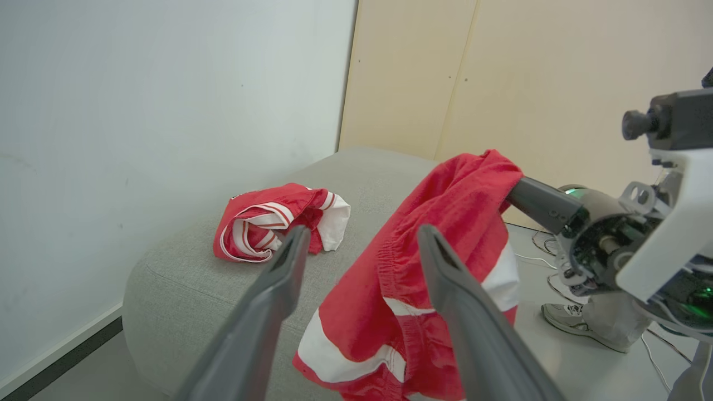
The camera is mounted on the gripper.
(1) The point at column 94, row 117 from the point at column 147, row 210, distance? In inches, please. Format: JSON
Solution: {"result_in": 8.9}
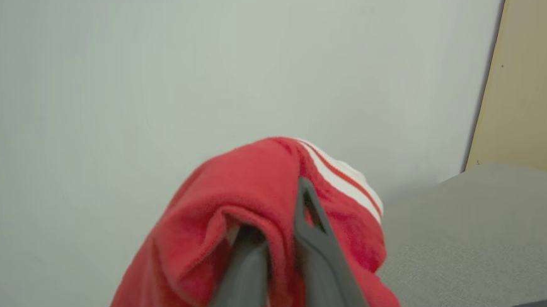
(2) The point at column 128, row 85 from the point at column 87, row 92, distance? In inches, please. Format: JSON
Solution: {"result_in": 2.6}
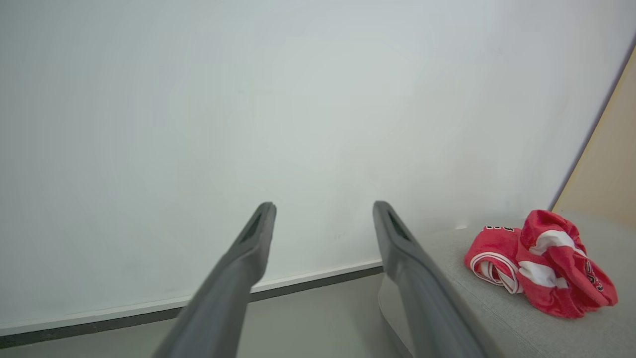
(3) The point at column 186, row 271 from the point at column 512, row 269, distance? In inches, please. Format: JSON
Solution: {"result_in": 28.8}
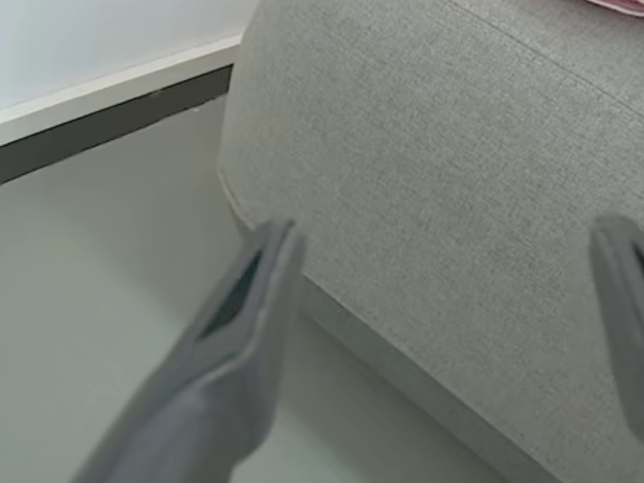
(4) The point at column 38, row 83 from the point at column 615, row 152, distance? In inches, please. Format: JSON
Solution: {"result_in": 19.0}
